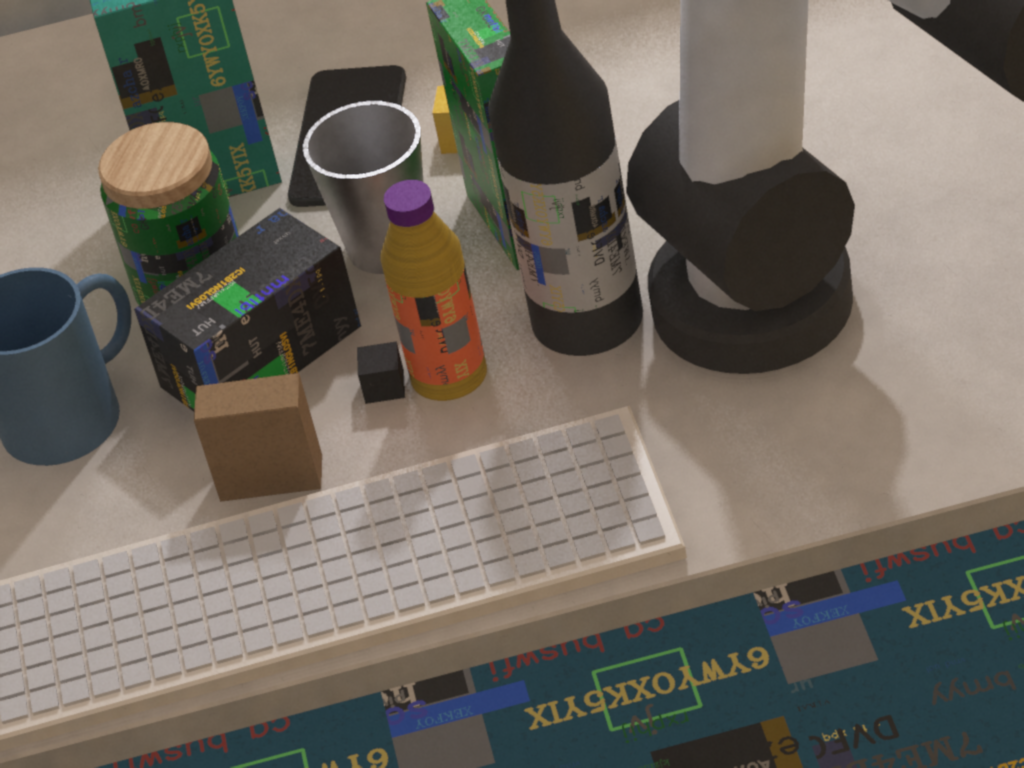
[request] What depth does the camera see point (x=532, y=26) at? Tell me briefly.
[reply] Roughly 1.68m from the viewpoint.
[request] need distance the box seen at (x=258, y=437) to the bottle seen at (x=430, y=296)
Answer in a sentence.
[reply] My estimate is 0.14m.
[request] Compared with the bottle seen at (x=430, y=296), is point (x=736, y=683) farther from the camera?
[reply] yes
[request] Tell me the distance from the viewpoint to the box seen at (x=258, y=437). Tell me briefly.
[reply] 1.76m from the camera.
[request] distance from camera to the mug seen at (x=59, y=371)? Answer in a sentence.
[reply] I'd estimate 1.79m.
[request] Let me know the depth of point (x=436, y=79). Answer in a sentence.
[reply] That's 2.08m.
